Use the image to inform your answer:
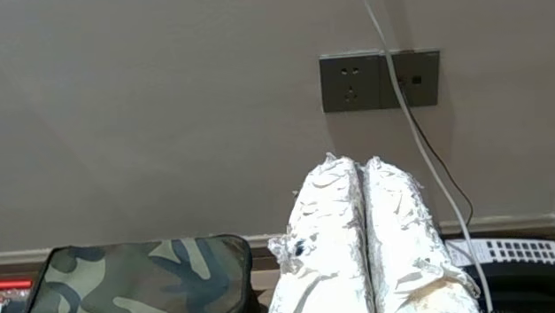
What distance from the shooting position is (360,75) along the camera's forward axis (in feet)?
2.764

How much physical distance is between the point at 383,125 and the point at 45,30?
50.9 centimetres

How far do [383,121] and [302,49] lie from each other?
172mm

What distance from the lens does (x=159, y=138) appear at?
92.7 centimetres

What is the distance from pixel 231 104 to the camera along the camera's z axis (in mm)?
885

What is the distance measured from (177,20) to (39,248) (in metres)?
0.531

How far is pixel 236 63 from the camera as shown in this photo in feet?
2.785

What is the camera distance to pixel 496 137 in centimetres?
89.5

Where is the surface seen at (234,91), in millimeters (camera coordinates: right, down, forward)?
(-63, -95, 874)

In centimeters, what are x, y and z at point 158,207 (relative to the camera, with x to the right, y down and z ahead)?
(-20.6, 8.9, 100.4)

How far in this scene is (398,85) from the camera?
2.774 feet

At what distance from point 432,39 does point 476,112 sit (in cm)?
14.2

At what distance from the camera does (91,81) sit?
87.8cm

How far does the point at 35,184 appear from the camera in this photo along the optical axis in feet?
3.247

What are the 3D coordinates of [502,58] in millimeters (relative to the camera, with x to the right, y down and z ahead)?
(326, -140, 826)

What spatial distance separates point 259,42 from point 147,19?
157mm

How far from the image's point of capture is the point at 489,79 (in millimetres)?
844

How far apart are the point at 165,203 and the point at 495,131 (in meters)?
0.560
